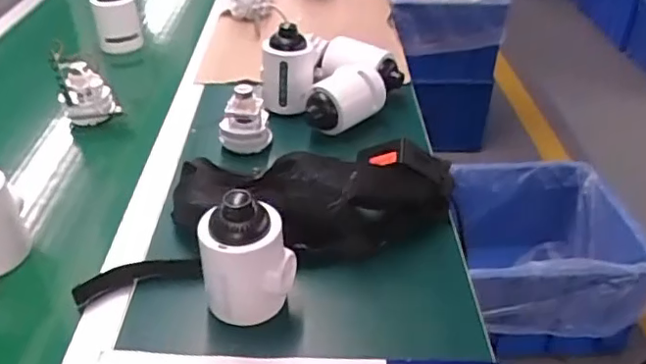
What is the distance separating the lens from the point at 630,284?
1.22m

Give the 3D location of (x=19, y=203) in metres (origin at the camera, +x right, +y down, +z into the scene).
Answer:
(-0.329, 0.023, 0.623)

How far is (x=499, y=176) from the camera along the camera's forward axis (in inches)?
59.54

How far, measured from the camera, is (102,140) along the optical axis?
84.9cm

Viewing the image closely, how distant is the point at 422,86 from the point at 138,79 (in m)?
0.98

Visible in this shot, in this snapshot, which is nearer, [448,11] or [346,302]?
[346,302]

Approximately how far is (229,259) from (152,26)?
6.489ft

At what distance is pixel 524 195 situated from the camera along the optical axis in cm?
150.8

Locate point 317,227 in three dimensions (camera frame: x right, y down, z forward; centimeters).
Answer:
(-0.6, 4.9, 62.2)

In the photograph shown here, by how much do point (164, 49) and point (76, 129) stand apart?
1.55 meters

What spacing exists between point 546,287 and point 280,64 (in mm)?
816

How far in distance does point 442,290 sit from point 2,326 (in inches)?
19.27

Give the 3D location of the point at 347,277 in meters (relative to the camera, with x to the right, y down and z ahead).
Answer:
(0.026, 0.101, 0.614)

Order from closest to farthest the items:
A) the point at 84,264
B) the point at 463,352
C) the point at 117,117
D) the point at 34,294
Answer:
the point at 463,352 → the point at 34,294 → the point at 117,117 → the point at 84,264

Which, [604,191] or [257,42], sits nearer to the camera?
[257,42]

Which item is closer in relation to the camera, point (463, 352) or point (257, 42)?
point (463, 352)

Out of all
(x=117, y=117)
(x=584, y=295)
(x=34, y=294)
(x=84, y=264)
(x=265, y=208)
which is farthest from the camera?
(x=584, y=295)

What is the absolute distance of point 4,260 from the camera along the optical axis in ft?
2.00

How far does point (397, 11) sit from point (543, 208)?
2.145 feet

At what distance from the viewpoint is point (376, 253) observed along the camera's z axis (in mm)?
630

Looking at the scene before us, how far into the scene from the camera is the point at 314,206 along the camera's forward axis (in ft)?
2.05

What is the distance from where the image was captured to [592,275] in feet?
4.02

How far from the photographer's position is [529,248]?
1.67 m
